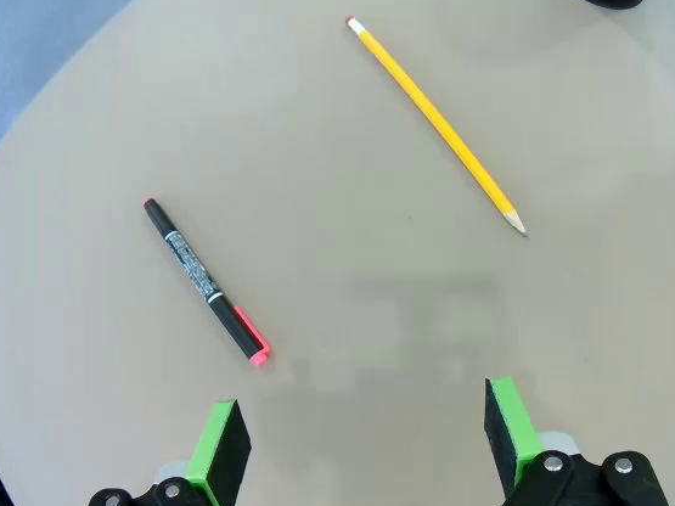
depth from camera for point (411, 465)
Measure in m. Answer: 0.232 m
Find the distance between point (214, 37) and the camera. Measure in m. Answer: 0.304 m
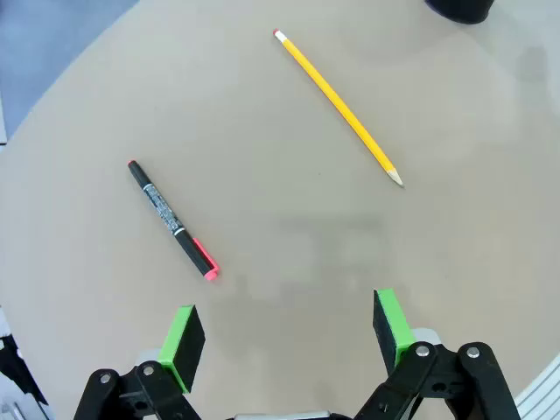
depth from camera for point (315, 88)
Measure in m. Answer: 0.262 m
Find the distance between point (493, 123) and the camera. Measure in m. Answer: 0.233 m
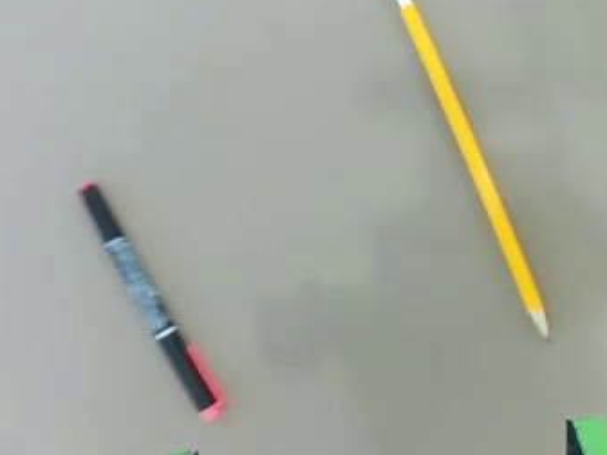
depth from camera for point (167, 380)
Measure in m. Answer: 0.334 m
Find the distance between point (261, 118) and the camera. Measure in m. Answer: 0.315 m
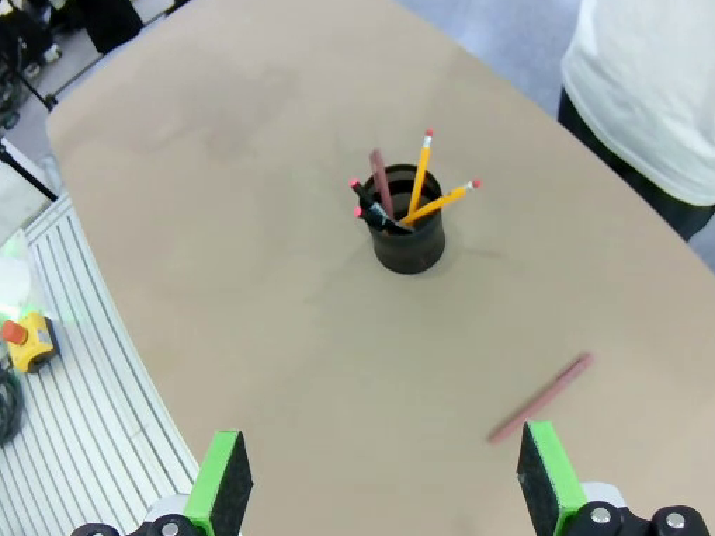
depth from camera for point (160, 188)
Measure in m. Answer: 0.691 m
Find the distance between point (710, 125) and the camera. Measure in m. Answer: 0.529 m
